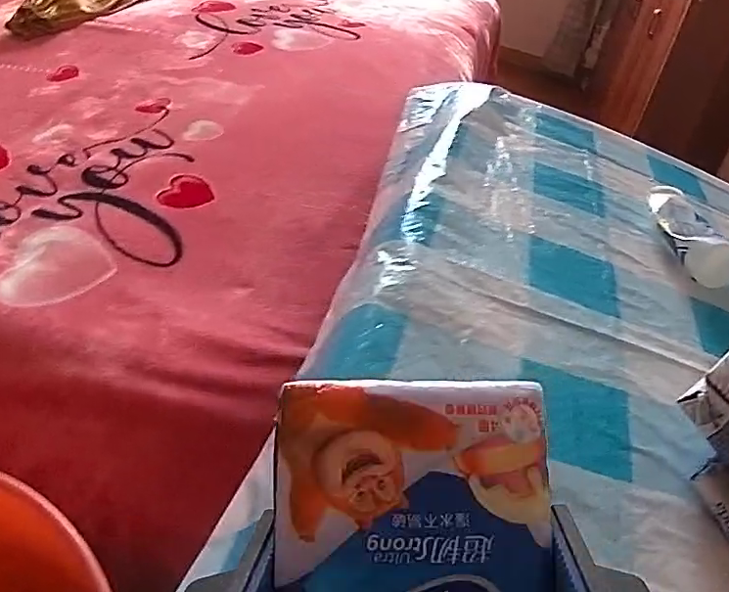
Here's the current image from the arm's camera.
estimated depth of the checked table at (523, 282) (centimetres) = 31.9
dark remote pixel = Dark remote not visible
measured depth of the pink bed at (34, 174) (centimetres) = 53.2
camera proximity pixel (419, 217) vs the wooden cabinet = pixel (419, 217)
